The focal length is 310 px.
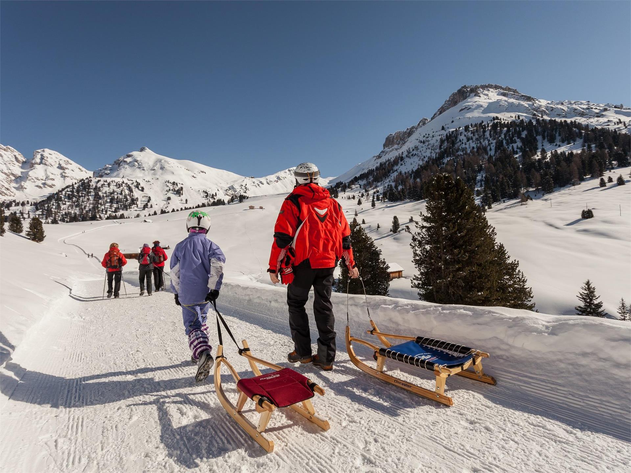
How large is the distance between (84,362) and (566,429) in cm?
562

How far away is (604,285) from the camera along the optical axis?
4059 cm

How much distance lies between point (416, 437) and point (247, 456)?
4.24ft

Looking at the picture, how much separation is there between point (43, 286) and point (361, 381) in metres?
13.3

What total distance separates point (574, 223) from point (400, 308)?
273ft

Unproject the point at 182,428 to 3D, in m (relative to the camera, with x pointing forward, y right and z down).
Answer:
(2.66, -1.12, 1.63)

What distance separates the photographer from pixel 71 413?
297 centimetres

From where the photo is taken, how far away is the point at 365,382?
3.47 metres

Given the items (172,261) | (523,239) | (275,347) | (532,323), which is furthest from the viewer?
(523,239)

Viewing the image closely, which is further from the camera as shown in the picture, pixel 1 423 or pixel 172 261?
pixel 172 261

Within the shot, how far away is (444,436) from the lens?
2.46 m

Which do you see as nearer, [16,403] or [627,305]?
[16,403]

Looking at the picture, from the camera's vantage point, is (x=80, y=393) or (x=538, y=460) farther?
(x=80, y=393)

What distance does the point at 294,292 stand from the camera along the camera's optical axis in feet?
12.8

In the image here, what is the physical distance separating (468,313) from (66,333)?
7.14 metres

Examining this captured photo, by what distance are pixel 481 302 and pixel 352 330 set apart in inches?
685

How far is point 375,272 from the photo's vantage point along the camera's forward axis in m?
30.8

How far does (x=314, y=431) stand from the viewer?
8.41ft

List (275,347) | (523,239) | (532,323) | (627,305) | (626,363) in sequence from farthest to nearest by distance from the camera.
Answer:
(523,239)
(627,305)
(275,347)
(532,323)
(626,363)

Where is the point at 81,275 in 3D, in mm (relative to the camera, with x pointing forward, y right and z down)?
(25219, -18837, 3128)

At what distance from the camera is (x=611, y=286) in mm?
40250

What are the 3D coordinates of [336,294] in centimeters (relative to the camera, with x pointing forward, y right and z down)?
(616, 40, 115)

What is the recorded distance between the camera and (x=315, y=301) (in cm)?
397
